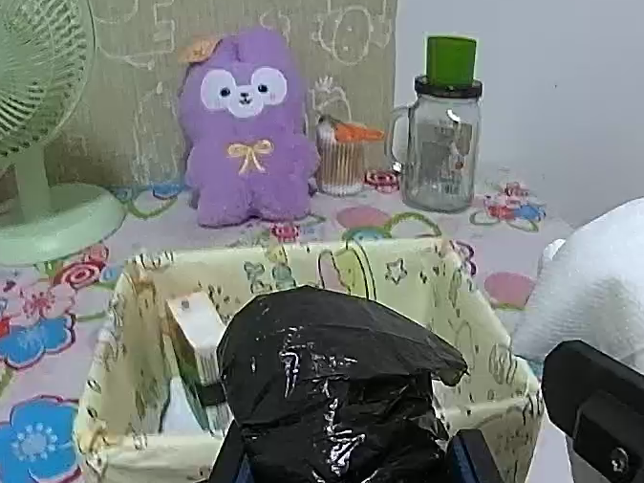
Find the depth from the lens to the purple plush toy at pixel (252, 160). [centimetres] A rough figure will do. Maybe 57 centimetres.
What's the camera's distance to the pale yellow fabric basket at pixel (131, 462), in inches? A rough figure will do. Roughly 8 inches.
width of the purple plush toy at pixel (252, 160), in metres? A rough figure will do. Around 0.12 metres across.
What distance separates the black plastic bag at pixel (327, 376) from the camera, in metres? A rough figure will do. Depth: 0.11 metres.
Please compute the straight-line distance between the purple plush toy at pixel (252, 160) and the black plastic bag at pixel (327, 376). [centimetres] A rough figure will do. Around 50 centimetres.
